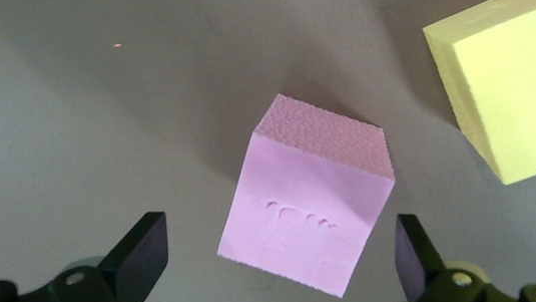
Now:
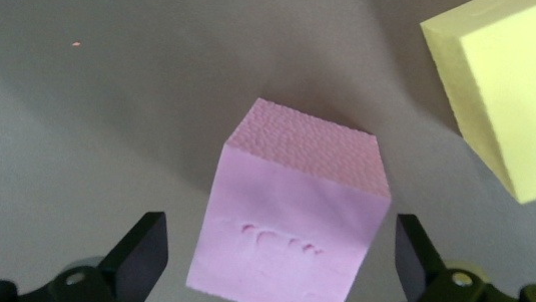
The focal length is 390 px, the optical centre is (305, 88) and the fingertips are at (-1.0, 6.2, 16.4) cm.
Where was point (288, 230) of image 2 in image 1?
[306, 206]
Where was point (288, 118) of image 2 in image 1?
[304, 112]
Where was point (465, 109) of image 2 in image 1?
[460, 105]
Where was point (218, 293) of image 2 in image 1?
[245, 261]
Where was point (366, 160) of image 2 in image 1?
[373, 148]
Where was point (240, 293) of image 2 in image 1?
[264, 261]
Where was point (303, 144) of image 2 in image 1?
[318, 134]
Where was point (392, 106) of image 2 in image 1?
[397, 102]
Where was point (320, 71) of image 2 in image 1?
[333, 70]
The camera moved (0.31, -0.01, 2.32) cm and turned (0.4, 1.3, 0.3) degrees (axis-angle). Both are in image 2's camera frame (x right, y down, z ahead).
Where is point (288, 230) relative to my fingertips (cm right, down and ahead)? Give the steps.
In image 1: (306, 206)
Lens distortion: small
Corrected for the turn = (306, 206) rotated by (-0.4, -1.3, -0.3) degrees = (298, 209)
Parallax in y = 209 - 230 = -21 px
Pixels from centre = 209 - 88 = 121 px
Depth = (focal length · move down - pixels from centre · move ahead) / parallax = (390 · (-0.01) - 121 · 2.32) / (-21) = (-3.9 - 280.72) / (-21) = -284.62 / (-21) = 13.6 cm
Right of the camera = (x - centre x) · depth / focal length = (288 - 305) · 13.6 / 390 = -0.6 cm
Down from the camera = (y - centre y) · depth / focal length = (230 - 88) · 13.6 / 390 = 5.0 cm
Offset = (right, down, depth) - fingertips = (-0.6, 5.0, 13.6) - (-1.0, 6.2, 16.4) = (0.4, -1.2, -2.8) cm
Would the fingertips close on that exact spot? maybe
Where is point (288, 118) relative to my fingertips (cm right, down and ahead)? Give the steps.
In image 1: (304, 112)
Lens distortion: small
Corrected for the turn = (304, 112) rotated by (-0.4, -1.3, -0.3) degrees = (295, 115)
Parallax in x = 295 - 288 = 7 px, too small to triangulate
Estimated depth ≈ 17.5 cm
Right of the camera = (x - centre x) · depth / focal length = (288 - 305) · 17.5 / 390 = -0.8 cm
Down from the camera = (y - centre y) · depth / focal length = (118 - 88) · 17.5 / 390 = 1.3 cm
Offset = (right, down, depth) - fingertips = (-0.8, 1.3, 17.5) - (-1.0, 6.2, 16.4) = (0.2, -4.9, 1.1) cm
Would the fingertips close on that exact spot? no
